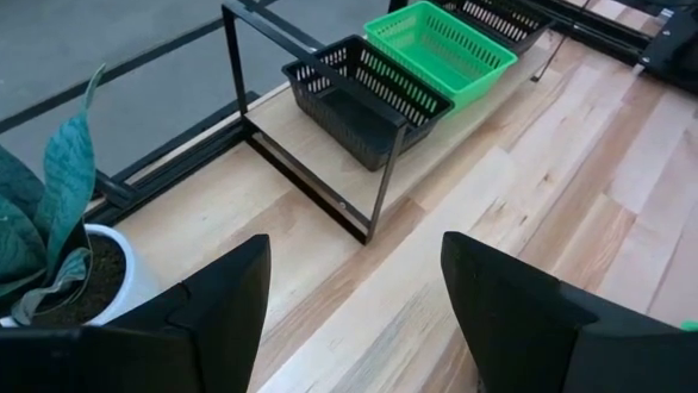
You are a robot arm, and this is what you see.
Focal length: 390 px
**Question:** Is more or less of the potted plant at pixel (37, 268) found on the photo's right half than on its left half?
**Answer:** Less.

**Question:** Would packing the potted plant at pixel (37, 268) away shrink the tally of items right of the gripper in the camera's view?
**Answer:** No.

